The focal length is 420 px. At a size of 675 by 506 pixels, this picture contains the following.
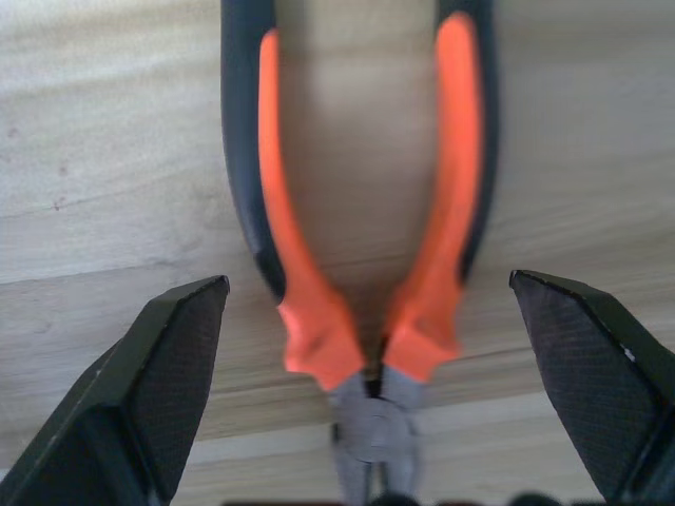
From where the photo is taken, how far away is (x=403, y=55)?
9.8 centimetres

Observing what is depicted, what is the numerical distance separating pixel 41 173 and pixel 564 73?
0.436ft

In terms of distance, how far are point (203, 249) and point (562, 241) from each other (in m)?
0.099

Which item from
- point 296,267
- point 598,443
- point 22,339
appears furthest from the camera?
point 22,339

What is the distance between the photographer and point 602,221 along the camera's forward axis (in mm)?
115

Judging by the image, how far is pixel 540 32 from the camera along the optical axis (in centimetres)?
9.9

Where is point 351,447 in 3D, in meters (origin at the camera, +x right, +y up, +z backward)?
(0.006, -0.054, -0.116)

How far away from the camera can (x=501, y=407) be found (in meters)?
0.139

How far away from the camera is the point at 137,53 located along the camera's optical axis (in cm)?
9.6

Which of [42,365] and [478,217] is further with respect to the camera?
[42,365]

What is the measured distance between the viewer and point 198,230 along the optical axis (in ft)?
0.365

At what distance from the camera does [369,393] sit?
0.111m

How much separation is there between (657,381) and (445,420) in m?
0.087

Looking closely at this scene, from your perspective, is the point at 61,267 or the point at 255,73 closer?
the point at 255,73

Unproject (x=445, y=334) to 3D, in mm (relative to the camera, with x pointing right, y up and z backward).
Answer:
(28, -20, -103)

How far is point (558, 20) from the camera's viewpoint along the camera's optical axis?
0.098 meters

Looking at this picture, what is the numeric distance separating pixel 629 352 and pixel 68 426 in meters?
0.084

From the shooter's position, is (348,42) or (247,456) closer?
(348,42)

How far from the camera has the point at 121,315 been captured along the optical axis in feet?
0.386

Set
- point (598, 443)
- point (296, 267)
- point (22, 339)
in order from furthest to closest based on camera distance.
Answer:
1. point (22, 339)
2. point (296, 267)
3. point (598, 443)

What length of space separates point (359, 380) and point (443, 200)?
0.167 feet

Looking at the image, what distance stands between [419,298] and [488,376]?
53 millimetres

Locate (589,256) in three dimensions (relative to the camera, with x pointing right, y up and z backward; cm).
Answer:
(7.3, -0.1, -11.7)
